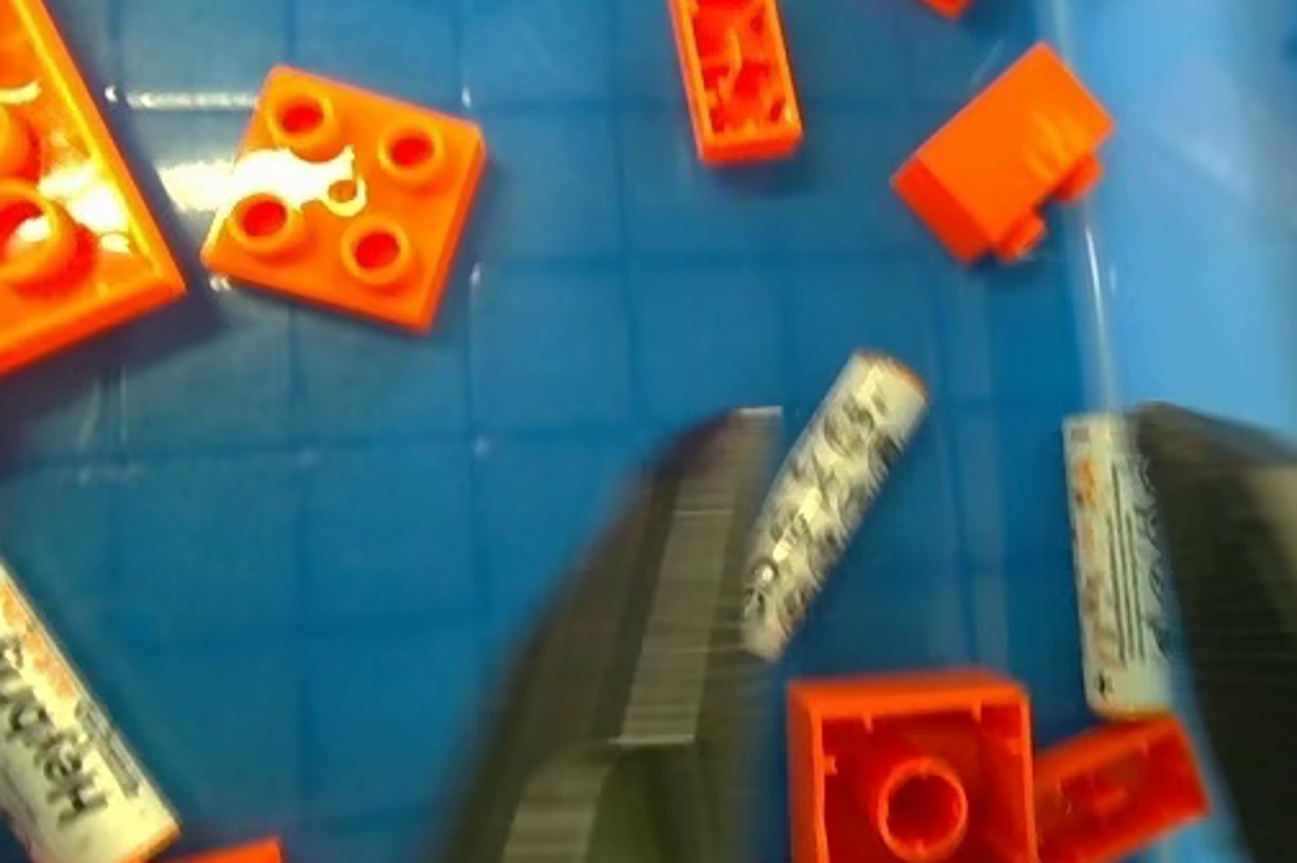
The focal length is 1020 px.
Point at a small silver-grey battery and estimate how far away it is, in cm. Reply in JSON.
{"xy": [1110, 504], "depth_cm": 16.8}
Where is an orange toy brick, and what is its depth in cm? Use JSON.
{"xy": [348, 211], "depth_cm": 14.9}
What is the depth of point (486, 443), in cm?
15.5
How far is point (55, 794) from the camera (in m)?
0.125
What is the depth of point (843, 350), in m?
0.172
